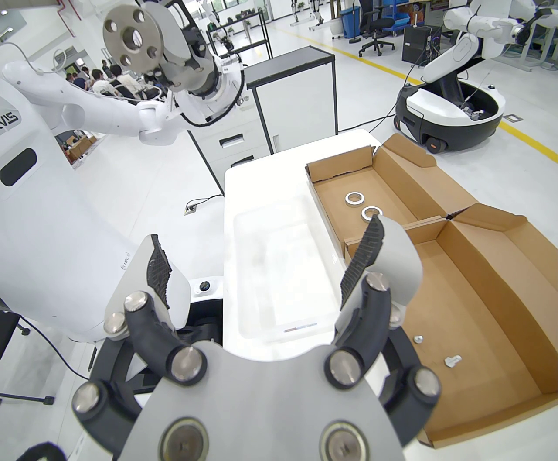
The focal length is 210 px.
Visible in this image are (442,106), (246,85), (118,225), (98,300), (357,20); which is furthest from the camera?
(357,20)

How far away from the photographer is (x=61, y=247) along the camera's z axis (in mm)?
323

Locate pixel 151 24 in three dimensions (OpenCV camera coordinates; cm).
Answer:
(-10.9, -18.3, 18.3)

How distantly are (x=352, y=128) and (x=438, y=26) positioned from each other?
8.436 feet

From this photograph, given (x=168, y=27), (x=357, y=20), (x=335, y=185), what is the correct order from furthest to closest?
(x=357, y=20) → (x=335, y=185) → (x=168, y=27)

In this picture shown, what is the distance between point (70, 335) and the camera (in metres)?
0.369

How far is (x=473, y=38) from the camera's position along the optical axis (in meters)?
1.093

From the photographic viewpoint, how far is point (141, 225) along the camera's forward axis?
6.540 feet

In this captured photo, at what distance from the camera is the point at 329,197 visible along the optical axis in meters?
0.627

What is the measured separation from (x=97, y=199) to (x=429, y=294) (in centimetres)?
345.6

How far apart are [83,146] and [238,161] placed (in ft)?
15.726

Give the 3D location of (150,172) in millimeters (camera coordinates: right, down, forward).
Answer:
(-1563, -641, 2711)

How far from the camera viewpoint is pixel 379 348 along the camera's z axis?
2.49 inches

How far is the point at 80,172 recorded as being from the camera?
364.5 cm

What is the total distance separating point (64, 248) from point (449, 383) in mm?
643

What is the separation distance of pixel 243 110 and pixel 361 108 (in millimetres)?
1943

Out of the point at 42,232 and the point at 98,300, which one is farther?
the point at 98,300

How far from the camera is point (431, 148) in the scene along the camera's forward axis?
1.599 metres

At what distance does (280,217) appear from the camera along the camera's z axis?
2.058 ft

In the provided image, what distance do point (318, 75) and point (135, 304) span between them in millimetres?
1096

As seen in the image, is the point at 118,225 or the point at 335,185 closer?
the point at 335,185

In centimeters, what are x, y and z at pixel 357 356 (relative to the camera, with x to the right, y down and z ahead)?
(2.6, 4.0, 6.0)

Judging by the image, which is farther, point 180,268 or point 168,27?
point 180,268
